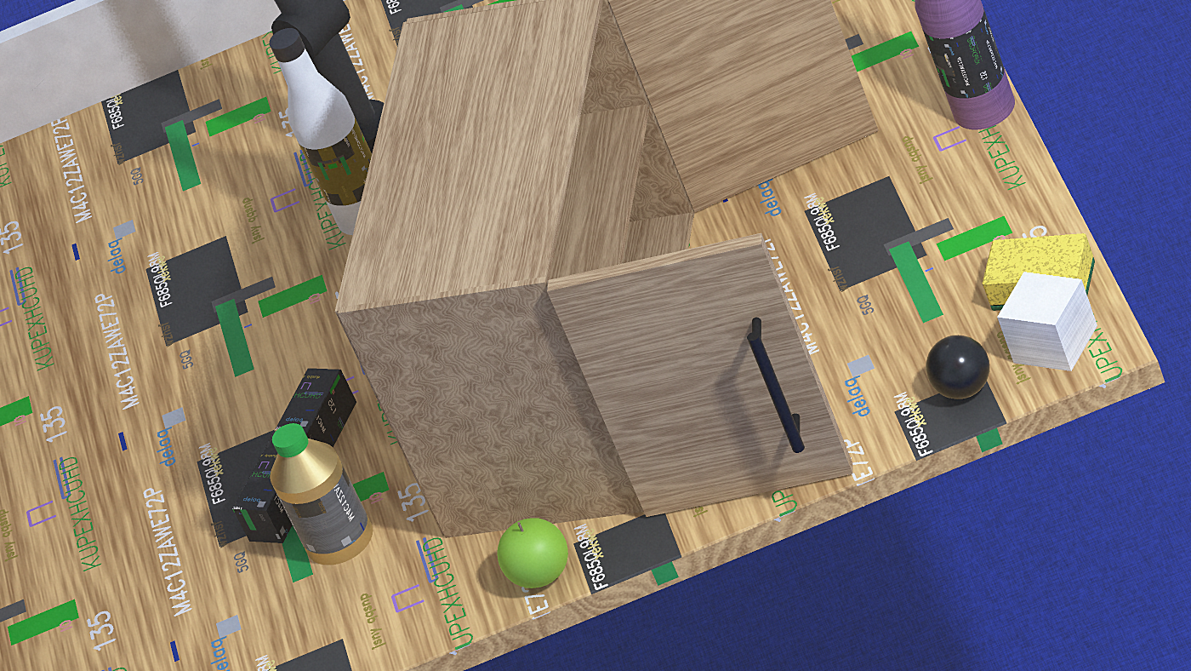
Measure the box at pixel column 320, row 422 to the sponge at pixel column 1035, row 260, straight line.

2.2 ft.

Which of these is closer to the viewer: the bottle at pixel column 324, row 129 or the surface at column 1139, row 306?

The bottle at pixel column 324, row 129.

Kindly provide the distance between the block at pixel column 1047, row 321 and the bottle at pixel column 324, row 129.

2.6 ft.

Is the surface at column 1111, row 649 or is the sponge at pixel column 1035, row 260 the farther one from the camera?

The surface at column 1111, row 649.

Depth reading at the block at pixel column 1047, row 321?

14.1 ft.

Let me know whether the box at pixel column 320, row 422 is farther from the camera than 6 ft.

Yes.

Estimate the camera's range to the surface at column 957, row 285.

14.6 ft.

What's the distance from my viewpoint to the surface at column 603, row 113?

14.9 ft.

